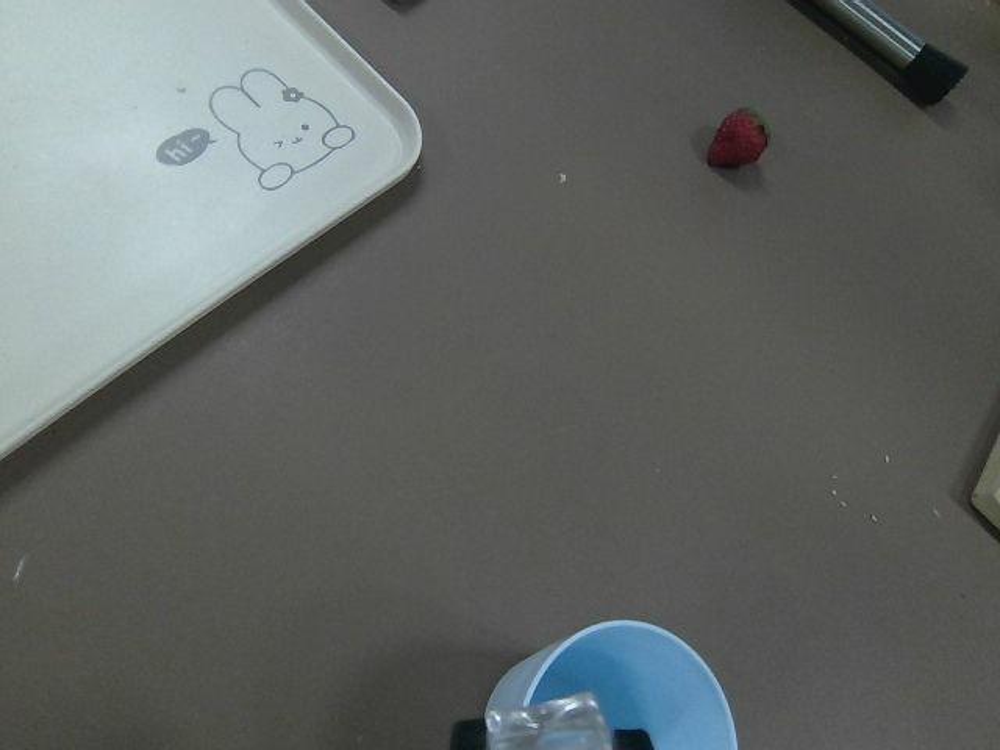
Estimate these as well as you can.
The width of the strawberry @ [741, 136] is 3 centimeters.
